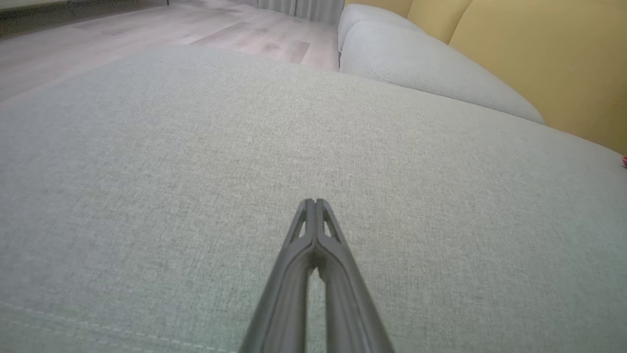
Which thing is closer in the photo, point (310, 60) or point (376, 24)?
point (376, 24)

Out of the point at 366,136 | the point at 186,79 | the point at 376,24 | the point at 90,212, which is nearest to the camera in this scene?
the point at 90,212

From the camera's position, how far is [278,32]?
2252mm

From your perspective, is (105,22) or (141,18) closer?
(105,22)

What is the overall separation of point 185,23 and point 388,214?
7.940ft

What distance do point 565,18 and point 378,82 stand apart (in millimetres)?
832

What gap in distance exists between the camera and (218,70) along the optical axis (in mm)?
331

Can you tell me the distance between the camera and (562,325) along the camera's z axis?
0.161m

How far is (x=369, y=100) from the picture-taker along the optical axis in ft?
1.092

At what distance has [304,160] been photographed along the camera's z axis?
0.710ft

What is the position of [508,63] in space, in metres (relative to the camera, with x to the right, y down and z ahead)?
(0.767, -0.491, 0.909)

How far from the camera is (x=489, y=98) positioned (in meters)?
0.637

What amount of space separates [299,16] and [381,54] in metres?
3.104

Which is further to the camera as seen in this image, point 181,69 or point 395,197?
point 181,69

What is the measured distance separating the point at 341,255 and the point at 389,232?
0.388 ft

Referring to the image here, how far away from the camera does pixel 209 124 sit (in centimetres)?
22.8

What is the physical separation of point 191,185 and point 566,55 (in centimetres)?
107.4

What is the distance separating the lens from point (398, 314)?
150 millimetres

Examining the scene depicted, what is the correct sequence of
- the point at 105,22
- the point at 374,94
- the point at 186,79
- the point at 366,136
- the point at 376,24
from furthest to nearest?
the point at 105,22
the point at 376,24
the point at 374,94
the point at 186,79
the point at 366,136

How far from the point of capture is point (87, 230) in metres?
0.147

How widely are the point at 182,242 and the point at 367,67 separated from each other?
712 millimetres

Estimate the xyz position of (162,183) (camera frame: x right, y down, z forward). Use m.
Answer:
(-0.113, -0.003, 0.176)

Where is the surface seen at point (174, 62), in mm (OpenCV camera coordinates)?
(-200, -180, 336)
